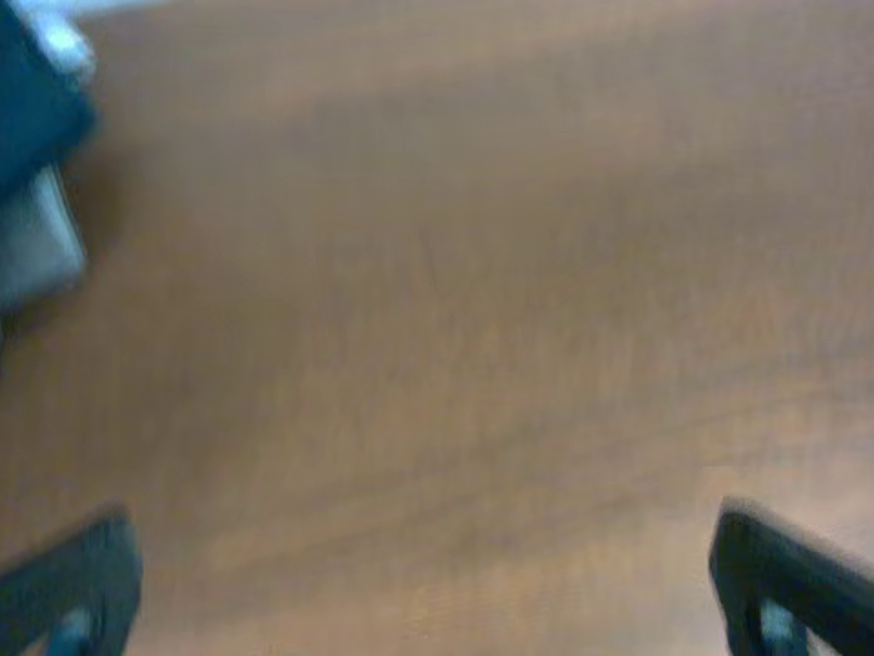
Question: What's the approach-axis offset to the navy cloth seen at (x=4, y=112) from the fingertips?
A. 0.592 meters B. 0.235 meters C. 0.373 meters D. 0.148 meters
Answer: B.

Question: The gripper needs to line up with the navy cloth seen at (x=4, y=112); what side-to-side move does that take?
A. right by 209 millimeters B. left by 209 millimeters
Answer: B.

